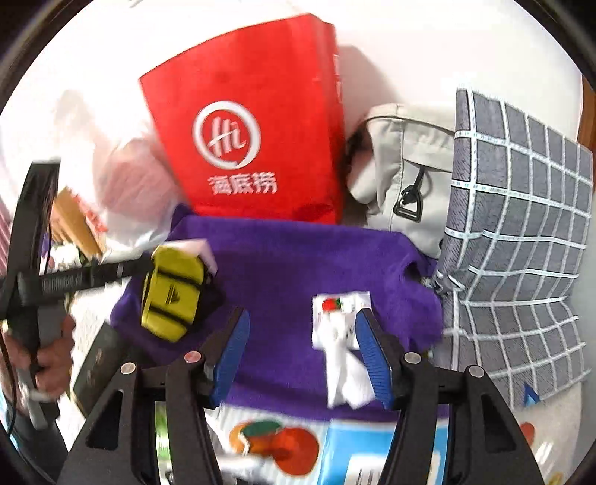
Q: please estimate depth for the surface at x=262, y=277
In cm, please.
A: Approximately 27.8 cm.
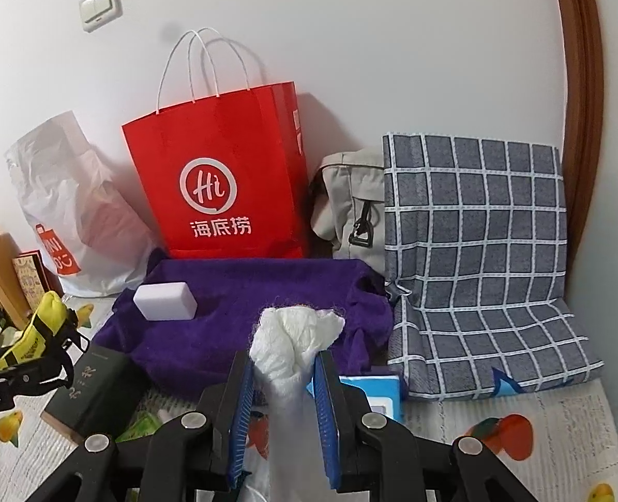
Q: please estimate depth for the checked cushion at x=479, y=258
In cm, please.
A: Approximately 35.6 cm.
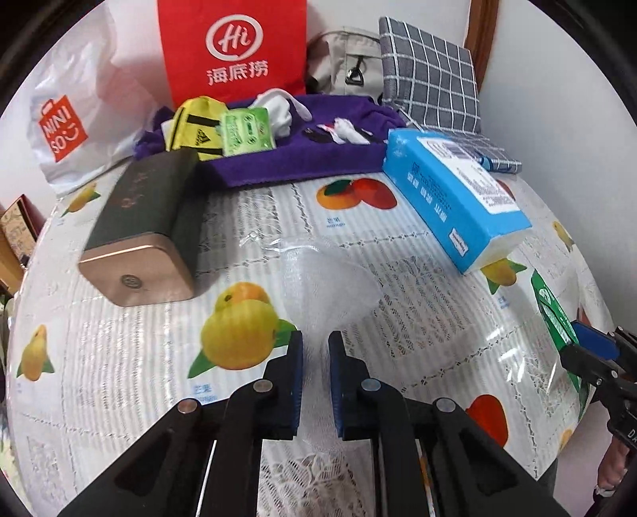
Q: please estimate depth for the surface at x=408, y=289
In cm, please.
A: Approximately 17.9 cm.
